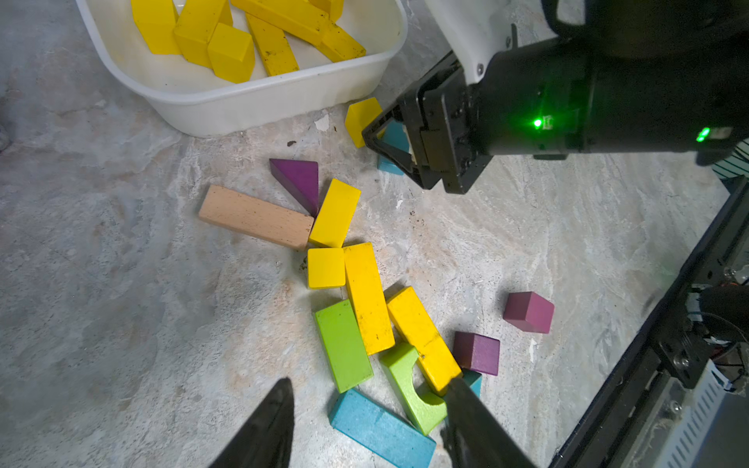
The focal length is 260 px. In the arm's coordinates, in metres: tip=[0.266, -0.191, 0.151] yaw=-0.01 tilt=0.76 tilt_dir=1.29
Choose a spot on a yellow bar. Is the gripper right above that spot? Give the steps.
Yellow bar: at (362, 273)
Where the gripper would land: (333, 347)
Gap right in the image: about 0.025 m
Gap up in the image: about 0.056 m
Image right, in the arm's axes = (cos(yaw), sin(yaw)) = (cos(-0.01), sin(-0.01)) = (1.000, -0.010)
Image up, in the arm's axes = (-sin(yaw), cos(yaw)) = (0.010, 1.000)
Move = gap right * image right + gap up * image up = 0.025 * (1.000, -0.010) + 0.056 * (0.010, 1.000) = (0.026, 0.056) m
Target = tip + move = (0.266, -0.191) + (0.026, 0.056) = (0.292, -0.135) m
Length of the move = sqrt(0.026^2 + 0.056^2) = 0.062 m
Lined up (within 0.02 m)? 0.062 >= 0.02, so no
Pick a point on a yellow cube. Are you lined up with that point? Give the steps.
Yellow cube: at (149, 22)
Where the gripper would land: (333, 347)
Gap right in the image: about -0.162 m
Gap up in the image: about 0.246 m
Image right, in the arm's axes = (cos(yaw), sin(yaw)) = (cos(-0.01), sin(-0.01)) = (1.000, -0.010)
Image up, in the arm's axes = (-sin(yaw), cos(yaw)) = (0.010, 1.000)
Move = gap right * image right + gap up * image up = -0.162 * (1.000, -0.010) + 0.246 * (0.010, 1.000) = (-0.160, 0.248) m
Target = tip + move = (0.266, -0.191) + (-0.160, 0.248) = (0.106, 0.057) m
Length of the move = sqrt((-0.160)^2 + 0.248^2) = 0.295 m
Lined up (within 0.02 m)? 0.295 >= 0.02, so no
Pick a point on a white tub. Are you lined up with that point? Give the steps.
White tub: at (206, 106)
Where the gripper would land: (333, 347)
Gap right in the image: about -0.102 m
Gap up in the image: about 0.162 m
Image right, in the arm's axes = (cos(yaw), sin(yaw)) = (cos(-0.01), sin(-0.01)) = (1.000, -0.010)
Image up, in the arm's axes = (-sin(yaw), cos(yaw)) = (0.010, 1.000)
Move = gap right * image right + gap up * image up = -0.102 * (1.000, -0.010) + 0.162 * (0.010, 1.000) = (-0.100, 0.163) m
Target = tip + move = (0.266, -0.191) + (-0.100, 0.163) = (0.166, -0.028) m
Length of the move = sqrt((-0.100)^2 + 0.163^2) = 0.191 m
Lined up (within 0.02 m)? 0.191 >= 0.02, so no
